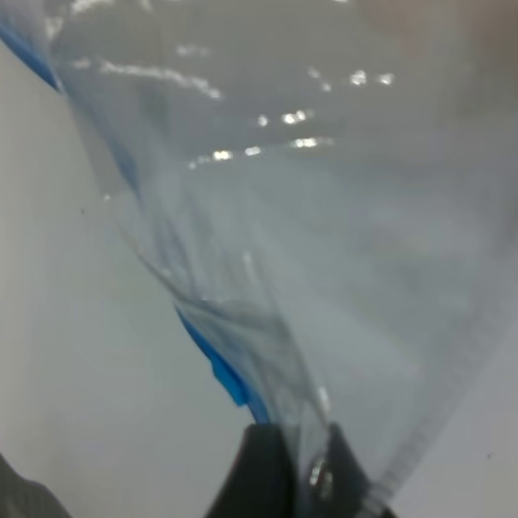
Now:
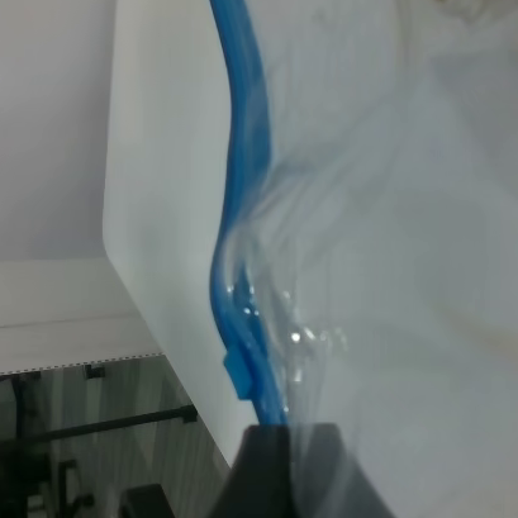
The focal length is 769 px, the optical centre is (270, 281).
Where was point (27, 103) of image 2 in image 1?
out of view
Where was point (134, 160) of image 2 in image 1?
out of view
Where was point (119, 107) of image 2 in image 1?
out of view
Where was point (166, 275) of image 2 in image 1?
out of view
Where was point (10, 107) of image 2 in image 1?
out of view
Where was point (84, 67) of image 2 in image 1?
out of view
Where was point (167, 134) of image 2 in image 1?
out of view
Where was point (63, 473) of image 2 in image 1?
out of view
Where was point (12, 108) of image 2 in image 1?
out of view
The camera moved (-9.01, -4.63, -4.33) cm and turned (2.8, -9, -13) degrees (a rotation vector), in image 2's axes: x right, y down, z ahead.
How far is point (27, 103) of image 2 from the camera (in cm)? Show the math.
In image 1: out of view, so can't triangulate
Depth by eye ≈ 66.7 cm
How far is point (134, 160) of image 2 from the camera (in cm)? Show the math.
In image 1: out of view, so can't triangulate
Depth by eye ≈ 62.3 cm
